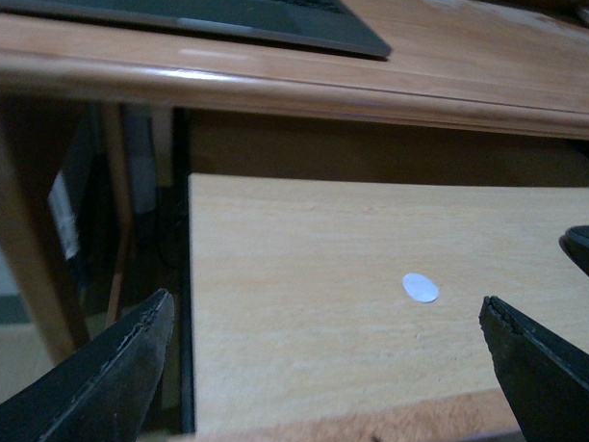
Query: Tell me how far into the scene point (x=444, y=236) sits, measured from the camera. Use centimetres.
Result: 29.9 cm
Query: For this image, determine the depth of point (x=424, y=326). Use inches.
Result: 9.0 in
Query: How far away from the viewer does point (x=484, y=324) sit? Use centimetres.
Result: 10.1 cm
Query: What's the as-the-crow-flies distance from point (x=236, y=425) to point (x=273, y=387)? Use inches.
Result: 1.0 in
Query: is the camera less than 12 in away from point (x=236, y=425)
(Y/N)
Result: Y
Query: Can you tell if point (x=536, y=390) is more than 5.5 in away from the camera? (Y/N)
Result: N
